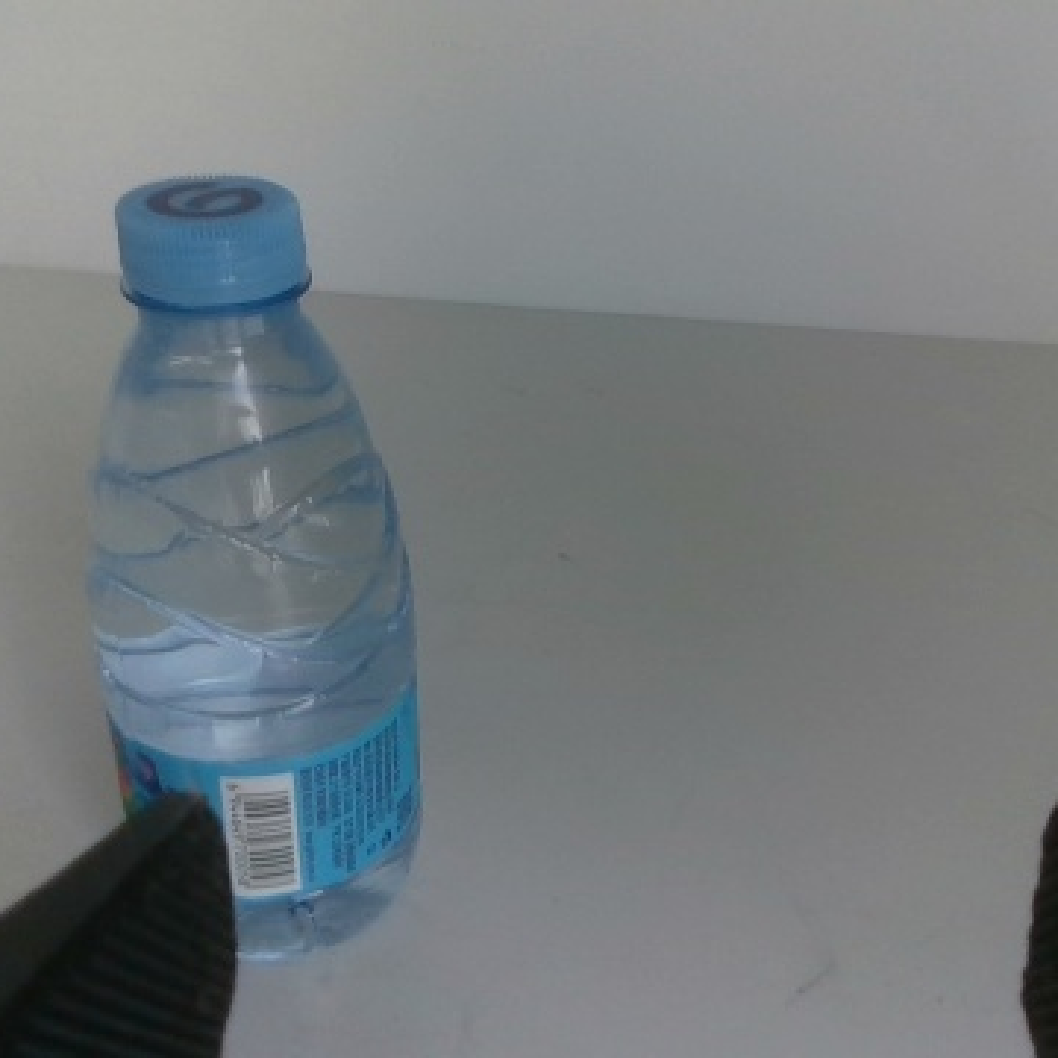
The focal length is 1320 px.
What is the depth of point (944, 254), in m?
0.620
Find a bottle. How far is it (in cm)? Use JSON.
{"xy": [248, 574], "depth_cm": 24.2}
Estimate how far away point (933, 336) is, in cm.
64.6
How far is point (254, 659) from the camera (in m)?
0.249
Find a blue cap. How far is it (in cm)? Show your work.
Pixel: (213, 254)
Endpoints: (122, 251), (300, 232)
Span in the image = √((300 − 122)² + (251 − 232)²) = 179 px
Physical span ≈ 2.9 cm
Depth = focal length × physical span / span in the image = 1320 × 2.9 / 179 = 21.4 cm
